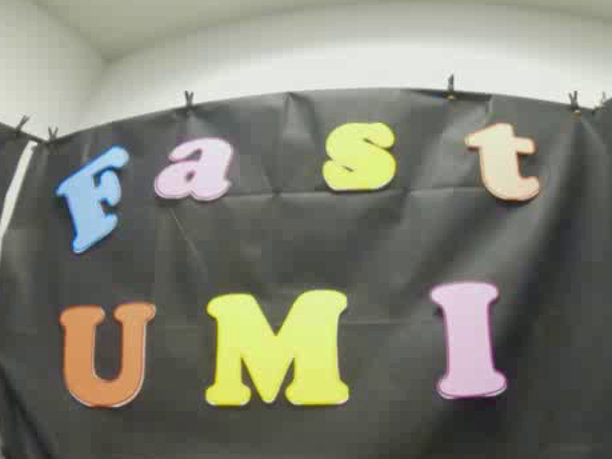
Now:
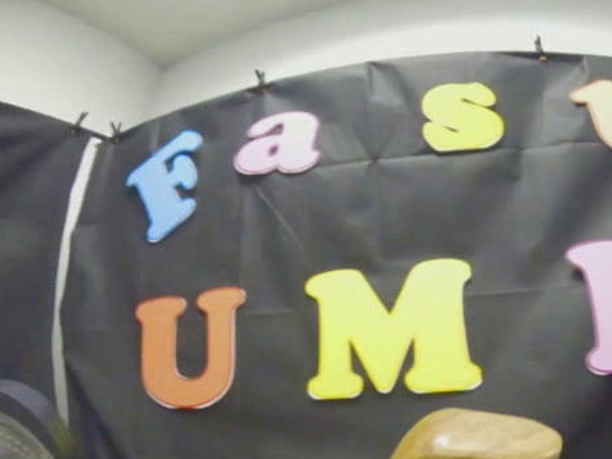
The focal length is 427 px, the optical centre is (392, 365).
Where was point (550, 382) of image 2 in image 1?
[406, 401]
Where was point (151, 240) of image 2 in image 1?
[75, 251]
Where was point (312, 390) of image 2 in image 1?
[209, 397]
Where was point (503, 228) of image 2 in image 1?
[380, 265]
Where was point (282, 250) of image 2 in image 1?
[189, 271]
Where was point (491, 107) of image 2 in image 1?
[388, 148]
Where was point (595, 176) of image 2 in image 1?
[471, 220]
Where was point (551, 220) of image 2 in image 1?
[424, 260]
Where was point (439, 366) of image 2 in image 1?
[314, 383]
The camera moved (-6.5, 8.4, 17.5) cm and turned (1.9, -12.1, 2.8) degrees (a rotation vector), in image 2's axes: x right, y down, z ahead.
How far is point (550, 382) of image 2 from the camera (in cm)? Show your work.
In image 1: (406, 401)
Lens distortion: too large to triangulate
Depth ≈ 79.9 cm
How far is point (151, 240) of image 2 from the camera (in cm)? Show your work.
In image 1: (75, 251)
Lens distortion: too large to triangulate
Depth ≈ 101.4 cm
